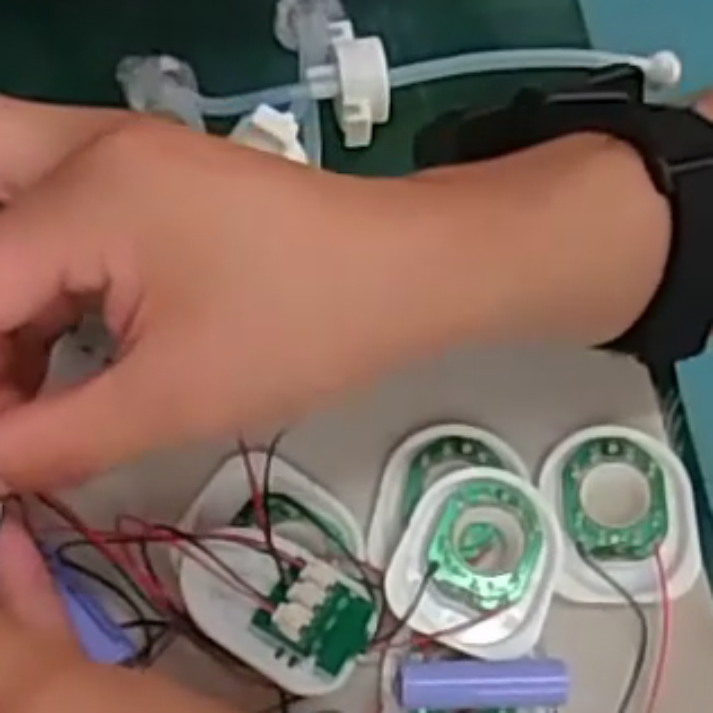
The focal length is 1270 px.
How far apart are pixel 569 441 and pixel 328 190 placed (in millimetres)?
147

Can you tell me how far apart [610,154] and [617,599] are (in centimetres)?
13.7

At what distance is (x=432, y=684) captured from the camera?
0.359m

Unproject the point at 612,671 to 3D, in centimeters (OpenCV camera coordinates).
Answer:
(7.8, 9.6, 38.0)

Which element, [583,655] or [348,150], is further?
[348,150]

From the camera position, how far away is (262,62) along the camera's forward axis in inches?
18.91

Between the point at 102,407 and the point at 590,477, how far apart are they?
0.183 meters

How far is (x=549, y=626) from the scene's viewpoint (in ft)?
1.263

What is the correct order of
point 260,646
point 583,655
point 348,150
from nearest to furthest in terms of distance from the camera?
point 260,646
point 583,655
point 348,150

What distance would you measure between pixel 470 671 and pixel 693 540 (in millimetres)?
86

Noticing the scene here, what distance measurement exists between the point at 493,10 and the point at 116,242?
261mm

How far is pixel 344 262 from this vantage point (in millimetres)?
293

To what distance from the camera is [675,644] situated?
1.257ft

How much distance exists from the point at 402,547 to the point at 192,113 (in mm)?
173

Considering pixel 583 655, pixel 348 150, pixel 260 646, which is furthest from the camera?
pixel 348 150

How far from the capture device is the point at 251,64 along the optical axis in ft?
1.579

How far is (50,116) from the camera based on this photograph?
28.8cm

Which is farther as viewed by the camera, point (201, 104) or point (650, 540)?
point (201, 104)

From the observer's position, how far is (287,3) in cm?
46.5

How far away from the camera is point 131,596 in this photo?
38.1 centimetres

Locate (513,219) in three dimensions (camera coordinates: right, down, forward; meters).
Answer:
(0.039, -0.033, 0.320)

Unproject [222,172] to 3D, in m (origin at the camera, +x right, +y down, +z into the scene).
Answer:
(-0.029, -0.040, 0.283)
